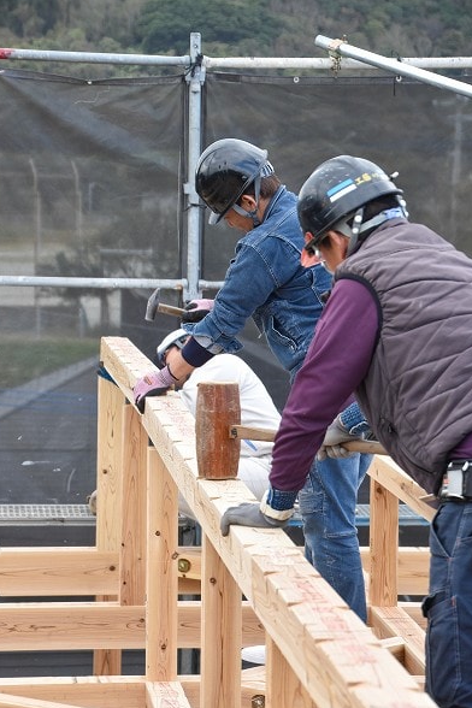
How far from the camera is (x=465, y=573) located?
5.71 m

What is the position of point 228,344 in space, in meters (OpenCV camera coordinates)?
(-0.03, -0.03, 9.04)

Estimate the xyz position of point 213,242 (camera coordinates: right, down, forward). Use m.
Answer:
(-0.13, -0.63, 14.73)

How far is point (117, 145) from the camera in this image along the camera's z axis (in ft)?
47.9

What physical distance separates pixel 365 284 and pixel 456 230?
9.10 meters

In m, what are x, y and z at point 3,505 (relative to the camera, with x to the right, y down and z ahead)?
(-1.28, 0.83, 14.38)

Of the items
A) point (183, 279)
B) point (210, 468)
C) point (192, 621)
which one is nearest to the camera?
point (210, 468)

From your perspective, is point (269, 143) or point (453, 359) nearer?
point (453, 359)

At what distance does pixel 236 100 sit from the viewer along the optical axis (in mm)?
14553

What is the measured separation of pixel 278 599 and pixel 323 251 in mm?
1787

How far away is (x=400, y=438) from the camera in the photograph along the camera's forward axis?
595cm

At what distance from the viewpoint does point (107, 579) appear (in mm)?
12635

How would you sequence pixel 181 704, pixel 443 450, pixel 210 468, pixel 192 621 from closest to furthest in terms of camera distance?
pixel 443 450 < pixel 210 468 < pixel 181 704 < pixel 192 621

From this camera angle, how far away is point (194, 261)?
1435 centimetres

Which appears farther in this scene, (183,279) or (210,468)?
(183,279)

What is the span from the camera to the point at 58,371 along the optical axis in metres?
14.5

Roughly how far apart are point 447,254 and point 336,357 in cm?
46

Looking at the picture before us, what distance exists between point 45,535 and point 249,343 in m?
1.69

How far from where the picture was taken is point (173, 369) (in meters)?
9.29

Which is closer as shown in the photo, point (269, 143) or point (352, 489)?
point (352, 489)

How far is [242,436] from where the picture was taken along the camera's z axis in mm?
6999

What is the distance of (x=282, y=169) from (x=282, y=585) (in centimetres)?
966

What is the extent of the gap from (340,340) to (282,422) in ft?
1.06
